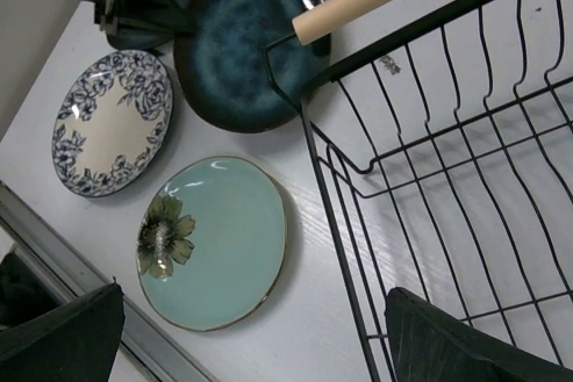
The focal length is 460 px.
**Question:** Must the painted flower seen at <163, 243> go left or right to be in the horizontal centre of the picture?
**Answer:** right

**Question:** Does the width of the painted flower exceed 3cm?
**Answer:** yes

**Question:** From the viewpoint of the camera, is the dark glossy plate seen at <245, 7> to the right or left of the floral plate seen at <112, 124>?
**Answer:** right

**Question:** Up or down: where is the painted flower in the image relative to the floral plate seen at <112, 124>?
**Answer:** down

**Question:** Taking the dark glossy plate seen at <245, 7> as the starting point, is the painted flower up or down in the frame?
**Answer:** down

